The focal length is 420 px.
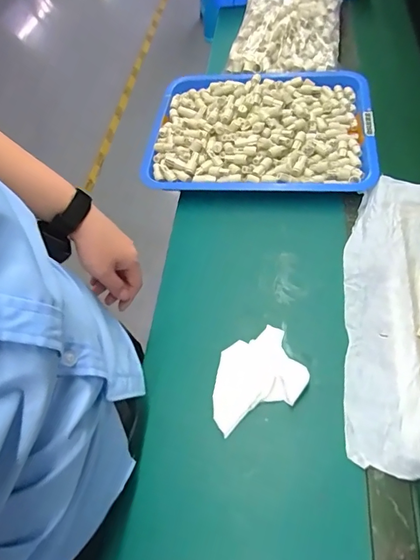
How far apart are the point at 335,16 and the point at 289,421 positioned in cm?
89.3

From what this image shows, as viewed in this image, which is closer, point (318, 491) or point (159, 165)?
point (318, 491)

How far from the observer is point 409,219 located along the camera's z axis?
0.668 meters

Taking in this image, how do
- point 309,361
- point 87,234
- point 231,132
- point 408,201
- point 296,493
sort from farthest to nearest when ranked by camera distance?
1. point 231,132
2. point 408,201
3. point 309,361
4. point 296,493
5. point 87,234

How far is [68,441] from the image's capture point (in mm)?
341

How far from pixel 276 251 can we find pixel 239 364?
201 millimetres

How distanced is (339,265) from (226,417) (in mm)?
290

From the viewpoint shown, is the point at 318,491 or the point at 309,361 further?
the point at 309,361

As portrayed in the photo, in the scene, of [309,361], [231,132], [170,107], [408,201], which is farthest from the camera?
[170,107]

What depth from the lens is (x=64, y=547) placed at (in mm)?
434

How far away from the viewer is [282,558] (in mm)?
541

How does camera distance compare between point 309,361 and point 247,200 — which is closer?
point 309,361

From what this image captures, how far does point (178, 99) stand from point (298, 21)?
330 millimetres

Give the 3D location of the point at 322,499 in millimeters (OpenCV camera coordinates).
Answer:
(135, 258, 540)

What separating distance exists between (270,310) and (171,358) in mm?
164

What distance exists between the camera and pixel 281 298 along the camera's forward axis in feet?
2.163

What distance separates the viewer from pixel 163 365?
2.143 ft

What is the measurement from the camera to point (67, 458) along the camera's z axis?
1.133ft

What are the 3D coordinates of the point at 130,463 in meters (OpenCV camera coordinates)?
(-0.092, 0.209, 0.530)

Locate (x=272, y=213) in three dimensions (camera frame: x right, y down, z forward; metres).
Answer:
(0.113, -0.121, 0.752)

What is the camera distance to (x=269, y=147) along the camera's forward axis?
76.4 centimetres

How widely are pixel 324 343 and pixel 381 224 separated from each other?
218 mm

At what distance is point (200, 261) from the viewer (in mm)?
688
